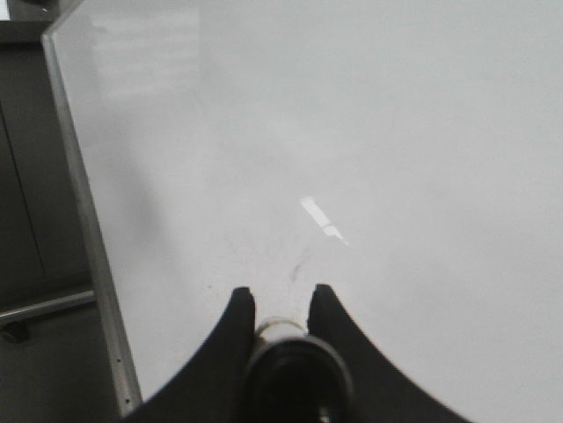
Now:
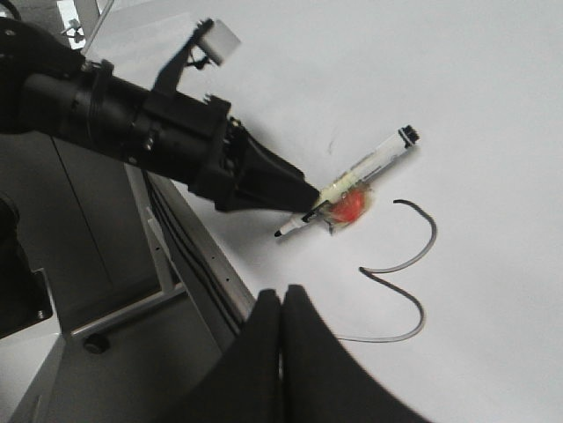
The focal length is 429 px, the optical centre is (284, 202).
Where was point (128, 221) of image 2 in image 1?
[73, 212]
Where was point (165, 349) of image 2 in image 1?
[88, 353]
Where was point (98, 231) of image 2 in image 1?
[36, 217]
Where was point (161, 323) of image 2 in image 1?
[90, 324]
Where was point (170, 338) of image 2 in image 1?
[95, 343]
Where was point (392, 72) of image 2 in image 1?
[393, 202]
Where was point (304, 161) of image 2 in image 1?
[259, 277]
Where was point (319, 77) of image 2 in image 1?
[302, 170]
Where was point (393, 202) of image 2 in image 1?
hidden
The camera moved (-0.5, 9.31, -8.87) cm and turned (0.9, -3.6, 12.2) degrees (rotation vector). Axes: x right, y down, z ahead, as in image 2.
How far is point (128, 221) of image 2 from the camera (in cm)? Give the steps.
In image 1: (73, 212)
Lens distortion: small
Without the rotation = (73, 212) rotated by (-0.9, 3.6, -12.2) degrees = (112, 259)
Shift in y = 259 - 221 = 38 px
Pixels from centre = 259 - 202 = 57 px
Depth = (focal length * move down - pixels from centre * move ahead) / shift = (429 * 9.31 - 57 * (-8.87)) / 38 = (3993.99 - (-505.59)) / 38 = 4499.58 / 38 = 118.4 cm
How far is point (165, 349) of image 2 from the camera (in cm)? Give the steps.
In image 1: (88, 353)
Lens distortion: small
Without the rotation = (88, 353) rotated by (-0.9, 3.6, -12.2) degrees = (154, 392)
Shift in y = 392 - 349 = 43 px
Pixels from centre = 392 - 202 = 190 px
Depth = (focal length * move down - pixels from centre * move ahead) / shift = (429 * 9.31 - 190 * (-8.87)) / 43 = (3993.99 - (-1685.3)) / 43 = 5679.29 / 43 = 132.1 cm
